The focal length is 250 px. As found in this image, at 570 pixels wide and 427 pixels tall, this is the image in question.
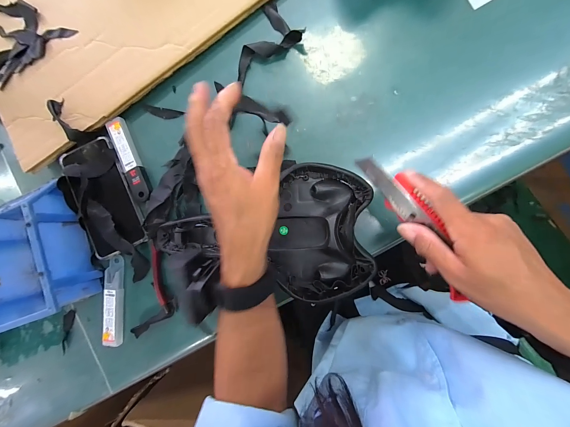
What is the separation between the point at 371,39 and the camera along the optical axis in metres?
0.32

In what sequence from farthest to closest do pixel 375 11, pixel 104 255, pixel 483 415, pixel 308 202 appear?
pixel 104 255
pixel 375 11
pixel 308 202
pixel 483 415

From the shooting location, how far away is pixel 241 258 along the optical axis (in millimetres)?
206

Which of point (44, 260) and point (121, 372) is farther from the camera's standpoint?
point (121, 372)

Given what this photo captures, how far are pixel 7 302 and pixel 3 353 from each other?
143mm

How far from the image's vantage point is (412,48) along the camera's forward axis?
1.000 ft

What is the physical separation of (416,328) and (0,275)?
0.56 meters

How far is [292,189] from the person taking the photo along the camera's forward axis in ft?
0.95

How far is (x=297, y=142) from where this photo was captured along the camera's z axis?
0.33 m

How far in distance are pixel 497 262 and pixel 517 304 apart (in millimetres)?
30

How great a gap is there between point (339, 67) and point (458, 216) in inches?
9.36

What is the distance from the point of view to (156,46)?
1.140 ft

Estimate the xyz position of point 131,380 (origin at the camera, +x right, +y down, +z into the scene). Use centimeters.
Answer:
(-22.5, 24.4, 36.2)

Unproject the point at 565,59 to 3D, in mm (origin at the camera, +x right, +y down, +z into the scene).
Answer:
(322, -177, 284)

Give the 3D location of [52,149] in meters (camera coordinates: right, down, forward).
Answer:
(-0.349, -0.095, 0.370)

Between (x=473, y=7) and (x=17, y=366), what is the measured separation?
84.0 cm

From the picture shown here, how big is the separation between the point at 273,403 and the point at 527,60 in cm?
48.2

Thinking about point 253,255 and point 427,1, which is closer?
point 253,255

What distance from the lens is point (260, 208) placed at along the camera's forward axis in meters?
0.20

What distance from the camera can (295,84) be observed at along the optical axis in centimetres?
32.9

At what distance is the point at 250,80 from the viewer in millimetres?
337

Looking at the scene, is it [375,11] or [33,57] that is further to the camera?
[33,57]

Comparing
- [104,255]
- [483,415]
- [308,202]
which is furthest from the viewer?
[104,255]
